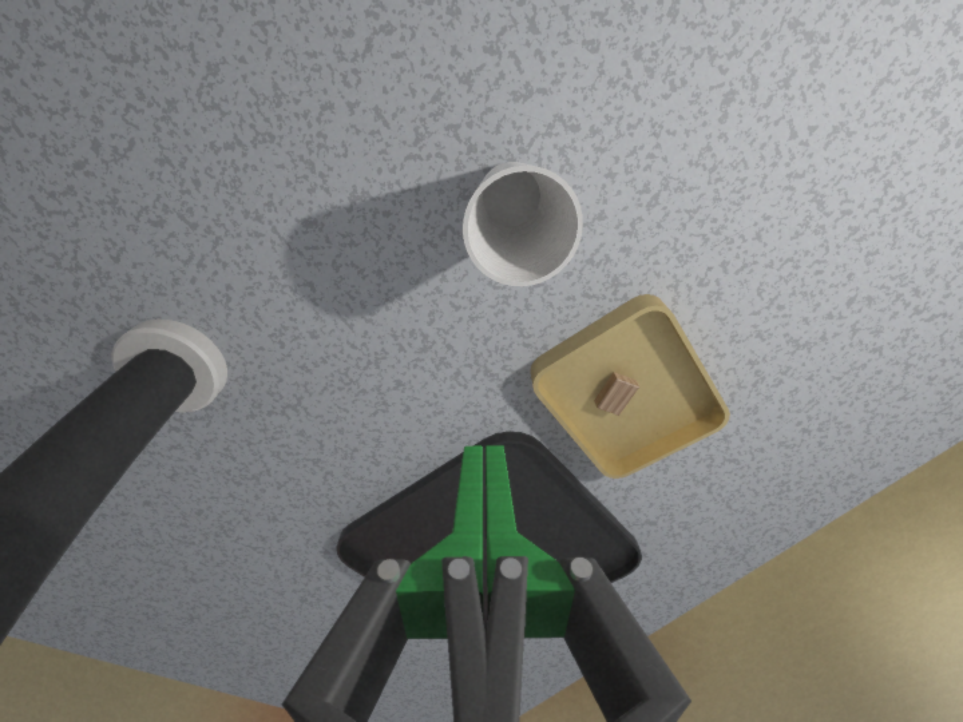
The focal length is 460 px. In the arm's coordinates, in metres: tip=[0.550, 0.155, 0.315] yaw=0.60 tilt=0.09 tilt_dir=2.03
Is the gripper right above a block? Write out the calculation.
Block: pixel (617, 393)
Spot straight below the gripper: (476, 230)
Offset right in the picture ≈ 0.130 m
Offset up in the picture ≈ -0.152 m
Picture right, in the arm's axes = (cos(yaw), sin(yaw)) = (cos(0.60), sin(0.60)) = (0.825, 0.565)
Picture up, in the arm's axes = (-sin(yaw), cos(yaw)) = (-0.565, 0.825)
Move = offset right * picture right + offset up * picture up = 0.130 * (0.825, 0.565) + (-0.152) * (-0.565, 0.825) = (0.193, -0.052) m
New position = tip + move = (0.550, 0.155) + (0.193, -0.052) = (0.743, 0.103) m
Length of the move = sqrt(0.193^2 + (-0.052)^2) = 0.200 m
Lined up (within 0.02 m)? 0.200 >= 0.02, so no
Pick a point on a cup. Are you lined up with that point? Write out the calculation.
Cup: pixel (522, 225)
Spot straight below the gripper: (476, 230)
Offset right in the picture ≈ 0.036 m
Offset up in the picture ≈ 0.005 m
Picture right, in the arm's axes = (cos(yaw), sin(yaw)) = (cos(0.60), sin(0.60)) = (0.825, 0.565)
Picture up, in the arm's axes = (-sin(yaw), cos(yaw)) = (-0.565, 0.825)
Move = offset right * picture right + offset up * picture up = 0.036 * (0.825, 0.565) + 0.005 * (-0.565, 0.825) = (0.027, 0.024) m
New position = tip + move = (0.550, 0.155) + (0.027, 0.024) = (0.577, 0.179) m
Length of the move = sqrt(0.027^2 + 0.024^2) = 0.036 m
Lined up (within 0.02 m)? 0.036 >= 0.02, so no
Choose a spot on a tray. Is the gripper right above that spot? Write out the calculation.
Tray: pixel (660, 397)
Spot straight below the gripper: (476, 230)
Offset right in the picture ≈ 0.178 m
Offset up in the picture ≈ -0.168 m
Picture right, in the arm's axes = (cos(yaw), sin(yaw)) = (cos(0.60), sin(0.60)) = (0.825, 0.565)
Picture up, in the arm's axes = (-sin(yaw), cos(yaw)) = (-0.565, 0.825)
Move = offset right * picture right + offset up * picture up = 0.178 * (0.825, 0.565) + (-0.168) * (-0.565, 0.825) = (0.242, -0.038) m
New position = tip + move = (0.550, 0.155) + (0.242, -0.038) = (0.792, 0.117) m
Length of the move = sqrt(0.242^2 + (-0.038)^2) = 0.245 m
Lined up (within 0.02 m)? 0.245 >= 0.02, so no
